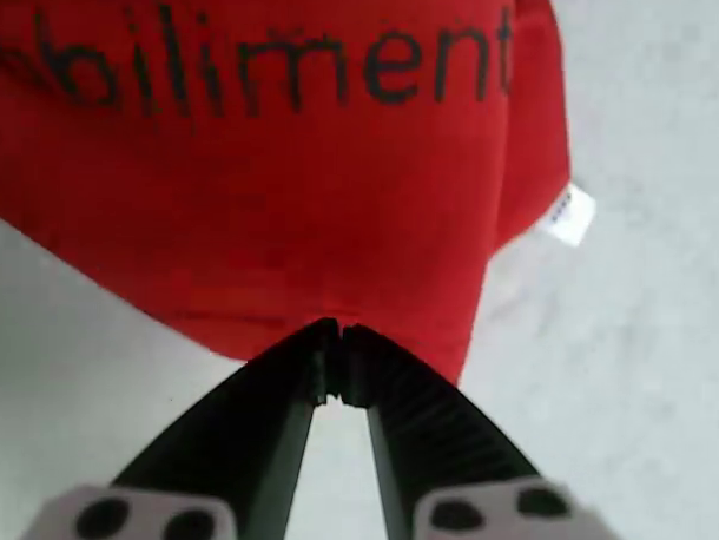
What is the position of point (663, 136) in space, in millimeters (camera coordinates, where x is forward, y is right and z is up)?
(145, 83, 37)

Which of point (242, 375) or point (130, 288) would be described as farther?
point (130, 288)

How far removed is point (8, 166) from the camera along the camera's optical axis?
14.1 cm

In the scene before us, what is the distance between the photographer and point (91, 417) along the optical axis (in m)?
0.163

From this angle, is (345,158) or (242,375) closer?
(242,375)

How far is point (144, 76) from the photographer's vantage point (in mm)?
133

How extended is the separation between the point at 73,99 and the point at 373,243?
8.4 cm

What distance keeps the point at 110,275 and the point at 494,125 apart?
0.112 m

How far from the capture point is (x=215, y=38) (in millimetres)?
130

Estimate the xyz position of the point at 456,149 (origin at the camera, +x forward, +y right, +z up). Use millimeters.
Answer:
(137, 25, 31)

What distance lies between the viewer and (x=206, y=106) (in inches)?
5.38

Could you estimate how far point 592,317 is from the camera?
0.522ft

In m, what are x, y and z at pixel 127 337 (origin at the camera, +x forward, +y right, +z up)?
(0.157, -0.067, -0.020)

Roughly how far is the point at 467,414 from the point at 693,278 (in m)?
0.101

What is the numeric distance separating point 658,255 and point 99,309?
0.162m

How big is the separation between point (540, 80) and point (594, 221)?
0.141 ft

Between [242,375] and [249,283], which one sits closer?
[242,375]

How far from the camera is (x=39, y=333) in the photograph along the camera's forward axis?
0.156 metres

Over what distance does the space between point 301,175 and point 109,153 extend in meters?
0.050

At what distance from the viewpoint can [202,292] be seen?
15.2 cm

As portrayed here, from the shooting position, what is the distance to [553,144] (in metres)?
0.142
